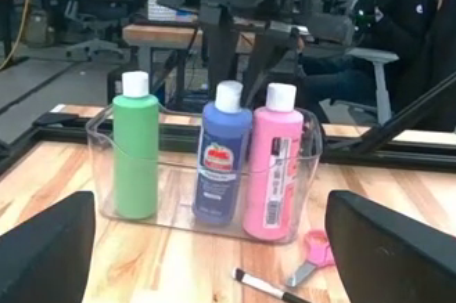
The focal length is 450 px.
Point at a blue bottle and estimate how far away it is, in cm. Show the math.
Position in the image: (225, 116)
Endpoints: (200, 150), (244, 155)
Size in pixels = sqrt((244 - 200)^2 + (155 - 150)^2) = 44 px
Actual size: about 4.5 cm
Depth = focal length * actual size / size in pixels = 450 * 4.5 / 44 = 46.0 cm
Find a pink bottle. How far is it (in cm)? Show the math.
Position in the image: (277, 127)
Endpoints: (264, 240), (282, 84)
Size in pixels = sqrt((282 - 264)^2 + (240 - 84)^2) = 157 px
Actual size: about 16.6 cm
Depth = focal length * actual size / size in pixels = 450 * 16.6 / 157 = 47.6 cm
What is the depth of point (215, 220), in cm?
49.2
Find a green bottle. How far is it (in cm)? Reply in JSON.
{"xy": [136, 105], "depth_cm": 46.0}
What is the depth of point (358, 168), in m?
0.671
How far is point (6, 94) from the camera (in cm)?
363.5
